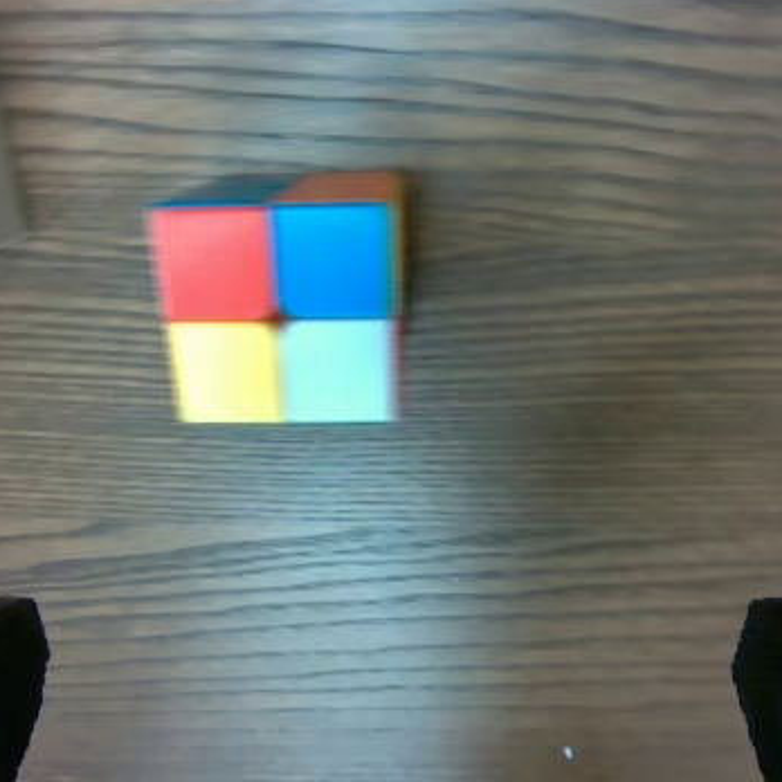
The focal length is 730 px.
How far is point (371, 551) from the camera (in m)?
0.237
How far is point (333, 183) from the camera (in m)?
0.174
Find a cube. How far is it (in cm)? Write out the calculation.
Pixel: (338, 353)
Edge pixels: (284, 370), (396, 370)
Span in pixels = 396 − 284 = 112 px
Actual span ≈ 2.5 cm
Distance from the camera = focal length × actual span ÷ span in pixels = 730 × 2.5 ÷ 112 = 16.3 cm
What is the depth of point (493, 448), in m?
0.220
